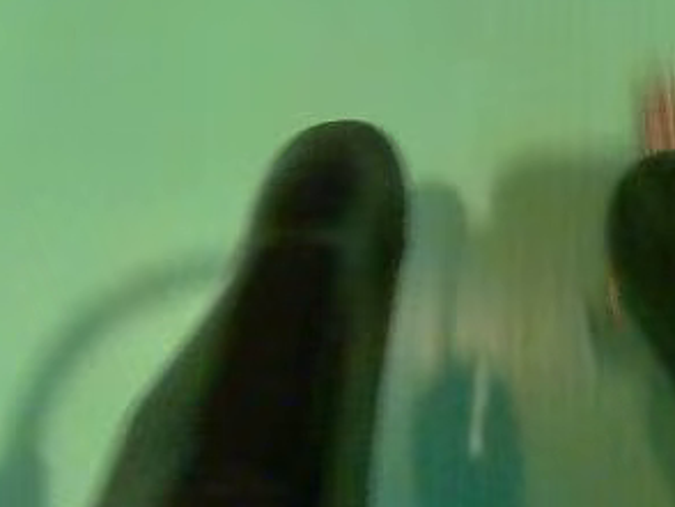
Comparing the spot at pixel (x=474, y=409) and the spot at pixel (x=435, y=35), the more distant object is the spot at pixel (x=435, y=35).
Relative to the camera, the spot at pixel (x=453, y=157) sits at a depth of 13.3 centimetres.
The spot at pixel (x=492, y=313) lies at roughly 12.4 centimetres from the camera.
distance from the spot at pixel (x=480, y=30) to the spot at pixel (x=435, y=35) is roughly 0.7 centimetres
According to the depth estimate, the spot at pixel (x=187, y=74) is 14.9 centimetres from the camera.
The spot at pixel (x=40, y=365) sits 13.8 centimetres from the camera.
